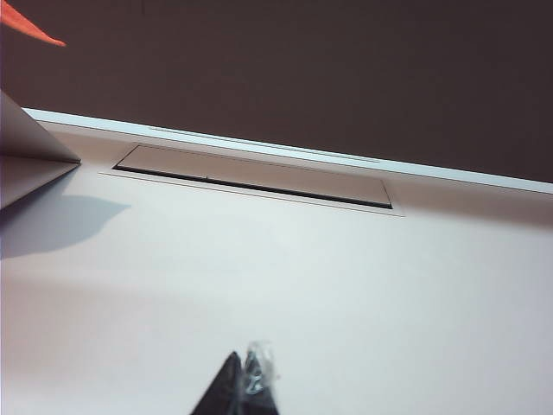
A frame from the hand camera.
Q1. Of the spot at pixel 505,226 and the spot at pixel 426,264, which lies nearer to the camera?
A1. Looking at the spot at pixel 505,226 and the spot at pixel 426,264, the camera sits closer to the spot at pixel 426,264.

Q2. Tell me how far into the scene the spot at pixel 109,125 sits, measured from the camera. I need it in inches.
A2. Measured from the camera, the spot at pixel 109,125 is 24.4 inches away.

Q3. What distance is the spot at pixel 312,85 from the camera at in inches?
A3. The spot at pixel 312,85 sits 22.4 inches from the camera.

